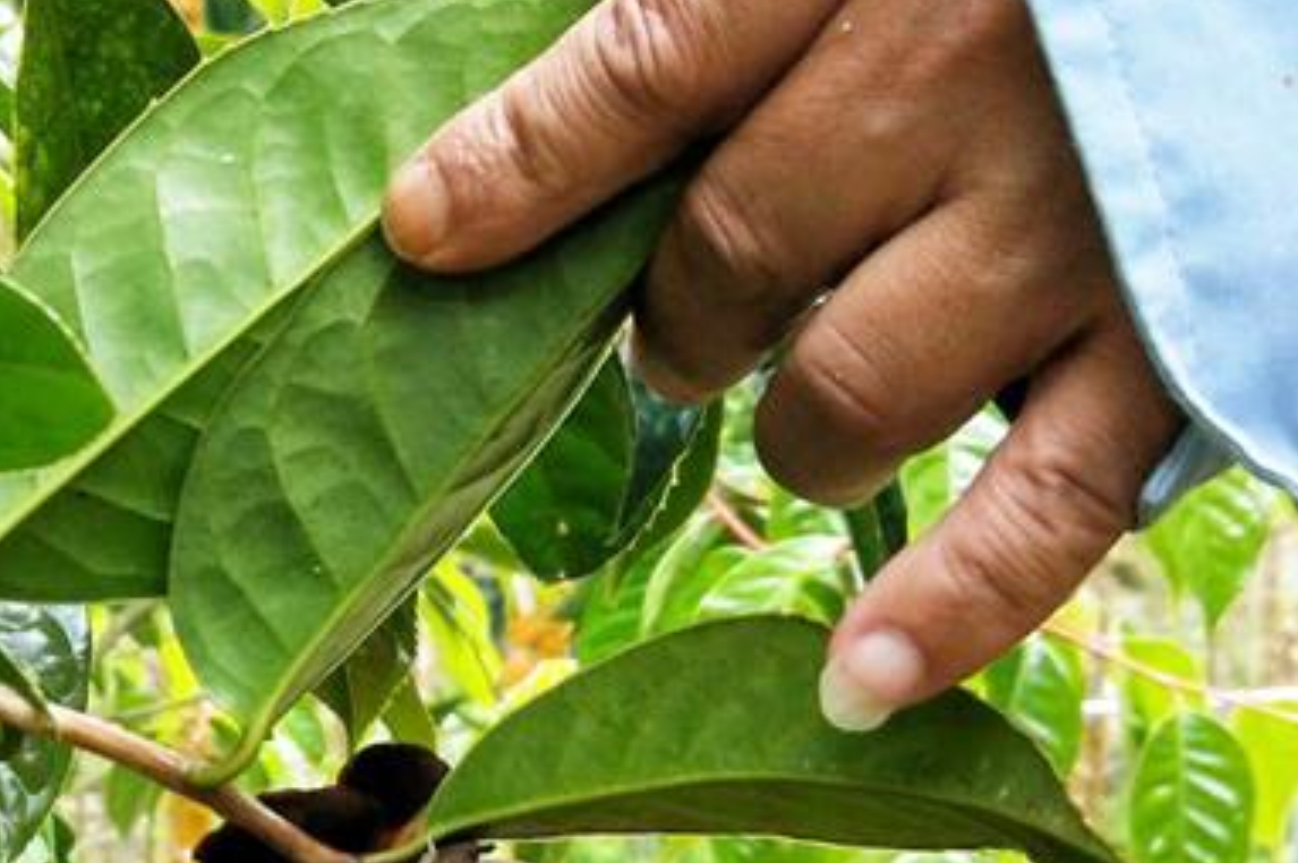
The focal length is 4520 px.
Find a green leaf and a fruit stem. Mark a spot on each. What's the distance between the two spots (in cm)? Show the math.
Green leaf: at (759, 762), depth ≈ 60.3 cm
Fruit stem: at (35, 718), depth ≈ 54.9 cm
Gap across the image ≈ 9.7 cm
Depth gap = 60.3 - 54.9 = 5.4 cm
Total distance = √(gap across the image² + depth gap²) = √(9.7² + 5.4²) = 11.1 cm
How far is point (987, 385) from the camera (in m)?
0.654
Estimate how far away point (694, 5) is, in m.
0.623
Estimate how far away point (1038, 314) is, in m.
0.654
